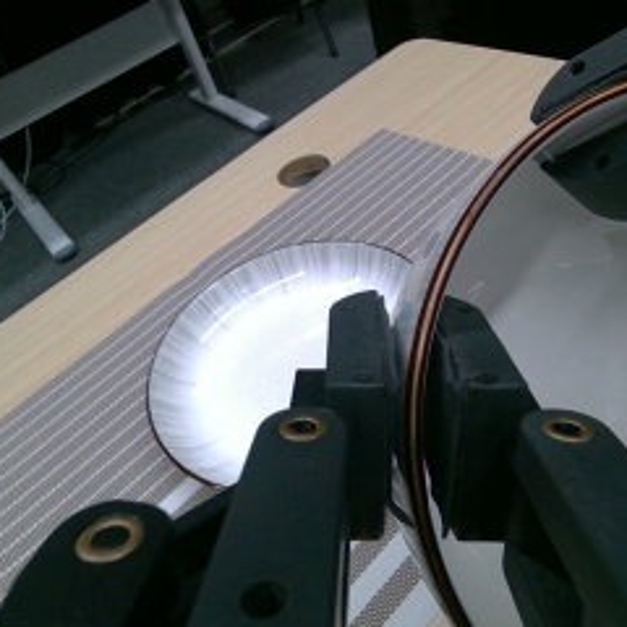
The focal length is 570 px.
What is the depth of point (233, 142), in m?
1.92
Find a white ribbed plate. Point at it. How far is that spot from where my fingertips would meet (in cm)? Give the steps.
Where the fingertips would meet: at (400, 351), depth ~ 11.4 cm
White ribbed plate: at (246, 333), depth ~ 38.1 cm
Ahead = object depth - fingertip depth = 38.1 - 11.4 = 26.7 cm
Right of the fingertips ~ -8.0 cm
Down from the fingertips ~ 0.5 cm
Distance = sqrt(ahead**2 + right**2 + down**2) = sqrt(26.7**2 + (-8.0)**2 + 0.5**2) = 27.9 cm
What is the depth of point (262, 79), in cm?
220.6
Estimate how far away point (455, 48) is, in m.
0.61
